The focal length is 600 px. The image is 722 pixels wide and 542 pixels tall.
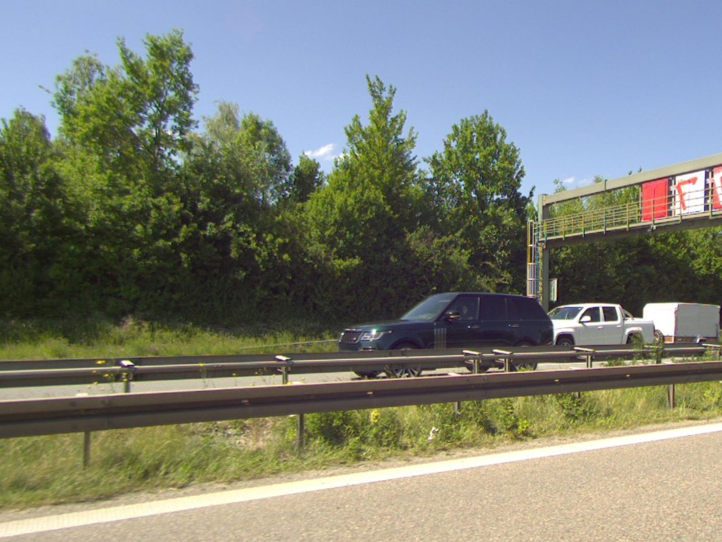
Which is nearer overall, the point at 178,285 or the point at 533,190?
the point at 178,285

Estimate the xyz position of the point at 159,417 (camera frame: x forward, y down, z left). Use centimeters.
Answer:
(586, 133, 187)

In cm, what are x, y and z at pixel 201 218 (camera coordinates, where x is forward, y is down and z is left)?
(2964, -229, 733)

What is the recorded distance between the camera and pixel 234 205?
32.1 meters

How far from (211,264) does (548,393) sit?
83.4ft

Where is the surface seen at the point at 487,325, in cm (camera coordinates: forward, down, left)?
(1240, 110, -267)

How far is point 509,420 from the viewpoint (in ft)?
23.4

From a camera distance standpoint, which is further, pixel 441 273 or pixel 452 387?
pixel 441 273

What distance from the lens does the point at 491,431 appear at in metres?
6.75

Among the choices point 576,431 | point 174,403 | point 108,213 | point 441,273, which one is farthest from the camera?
point 441,273

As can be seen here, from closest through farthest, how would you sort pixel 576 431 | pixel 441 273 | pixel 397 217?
1. pixel 576 431
2. pixel 441 273
3. pixel 397 217

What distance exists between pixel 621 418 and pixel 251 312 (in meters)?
24.3

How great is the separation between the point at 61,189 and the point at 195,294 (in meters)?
7.21

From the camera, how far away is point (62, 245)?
2738cm

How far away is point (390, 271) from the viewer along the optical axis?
1286 inches

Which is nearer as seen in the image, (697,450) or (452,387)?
(697,450)

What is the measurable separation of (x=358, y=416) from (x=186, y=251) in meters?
22.9

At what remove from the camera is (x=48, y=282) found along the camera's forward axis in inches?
1132

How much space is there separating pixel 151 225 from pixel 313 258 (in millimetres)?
7429

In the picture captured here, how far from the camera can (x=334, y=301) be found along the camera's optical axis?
31.6m

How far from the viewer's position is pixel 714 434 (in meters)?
6.49

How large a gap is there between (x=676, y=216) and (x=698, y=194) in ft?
4.60

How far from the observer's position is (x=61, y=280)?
90.1ft
